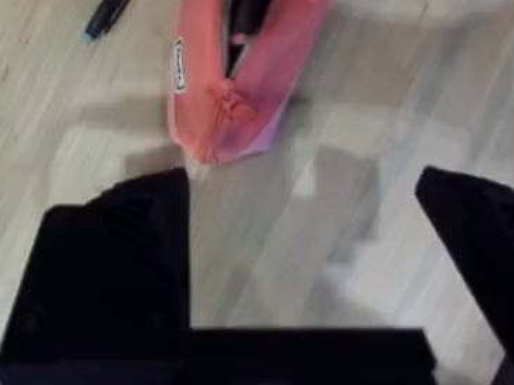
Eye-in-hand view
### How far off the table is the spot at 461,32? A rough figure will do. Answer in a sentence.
Its height is 0 inches.

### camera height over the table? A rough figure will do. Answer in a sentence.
The camera is at 16 inches.

